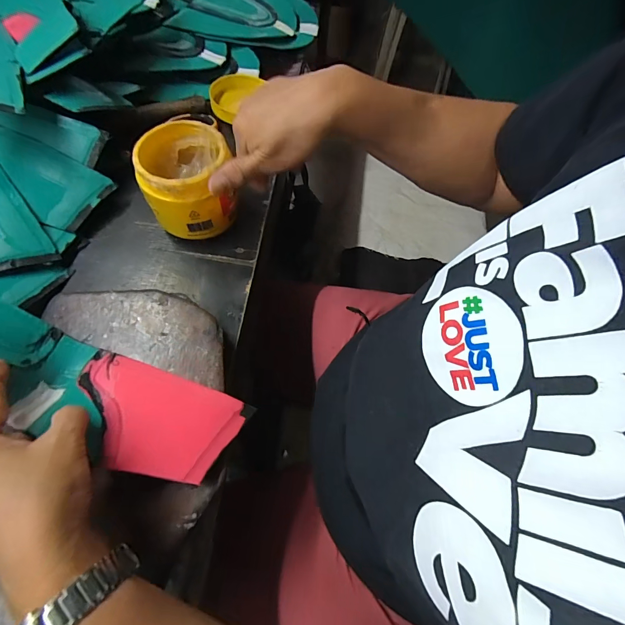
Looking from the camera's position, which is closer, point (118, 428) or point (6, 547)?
point (6, 547)

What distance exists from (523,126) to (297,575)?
1.498 ft

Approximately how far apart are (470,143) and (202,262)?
0.945 ft

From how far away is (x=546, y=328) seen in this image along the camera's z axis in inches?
7.04

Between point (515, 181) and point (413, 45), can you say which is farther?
point (413, 45)

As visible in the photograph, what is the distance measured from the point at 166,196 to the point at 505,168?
1.000 feet

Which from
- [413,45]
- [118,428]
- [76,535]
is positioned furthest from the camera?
[413,45]

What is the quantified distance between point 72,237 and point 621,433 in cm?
46.8

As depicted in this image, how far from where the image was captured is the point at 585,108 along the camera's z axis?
21.3 centimetres

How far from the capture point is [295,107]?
276 millimetres

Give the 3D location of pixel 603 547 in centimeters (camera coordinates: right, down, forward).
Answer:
(10.6, 8.6, 13.0)

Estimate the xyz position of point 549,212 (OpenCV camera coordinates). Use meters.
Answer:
(0.124, -0.052, 0.186)

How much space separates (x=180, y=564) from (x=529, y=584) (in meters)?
0.240

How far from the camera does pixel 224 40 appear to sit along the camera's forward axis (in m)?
0.532

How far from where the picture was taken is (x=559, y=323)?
0.174 meters

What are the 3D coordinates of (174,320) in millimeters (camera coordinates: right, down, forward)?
(-130, 8, 337)

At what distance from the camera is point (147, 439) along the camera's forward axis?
0.890ft

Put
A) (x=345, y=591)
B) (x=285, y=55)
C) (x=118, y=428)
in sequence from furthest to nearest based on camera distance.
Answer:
(x=285, y=55)
(x=345, y=591)
(x=118, y=428)

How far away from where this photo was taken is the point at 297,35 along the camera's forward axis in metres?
0.565

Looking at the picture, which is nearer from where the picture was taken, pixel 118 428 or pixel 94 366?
pixel 118 428

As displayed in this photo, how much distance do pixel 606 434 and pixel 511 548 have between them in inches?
2.45

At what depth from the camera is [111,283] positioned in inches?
14.64

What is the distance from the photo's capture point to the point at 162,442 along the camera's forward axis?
0.273 metres
